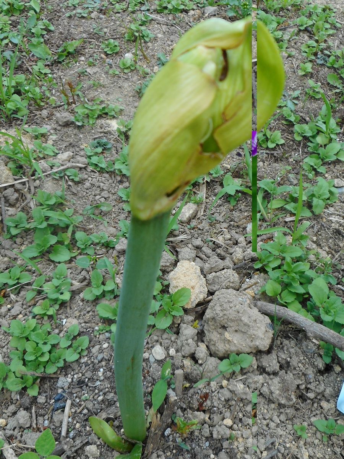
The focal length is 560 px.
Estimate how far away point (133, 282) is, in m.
0.463
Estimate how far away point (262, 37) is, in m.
0.379
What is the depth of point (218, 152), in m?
0.386
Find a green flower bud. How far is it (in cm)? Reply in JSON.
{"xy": [190, 114], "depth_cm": 35.6}
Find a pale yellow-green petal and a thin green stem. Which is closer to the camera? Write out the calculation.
Pale yellow-green petal: pixel (167, 136), depth ≈ 36.2 cm
Thin green stem: pixel (135, 318), depth ≈ 49.0 cm
Compare the depths: 36.2 < 49.0
Answer: pale yellow-green petal
